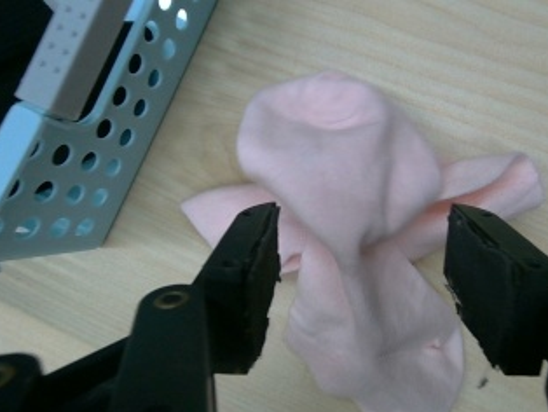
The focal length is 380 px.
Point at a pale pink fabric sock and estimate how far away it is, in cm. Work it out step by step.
Location: (339, 161)
Edge pixels: (296, 351), (403, 116)
Size in the image = sqrt((403 - 296)**2 + (351 - 116)**2) = 258 px
True size ~ 12.1 cm
Distance from the camera = focal length * true size / size in the image = 380 * 12.1 / 258 = 17.8 cm
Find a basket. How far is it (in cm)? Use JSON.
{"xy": [42, 196], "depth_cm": 14.1}
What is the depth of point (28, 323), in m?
0.193
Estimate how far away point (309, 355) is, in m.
0.177
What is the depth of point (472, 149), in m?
0.182
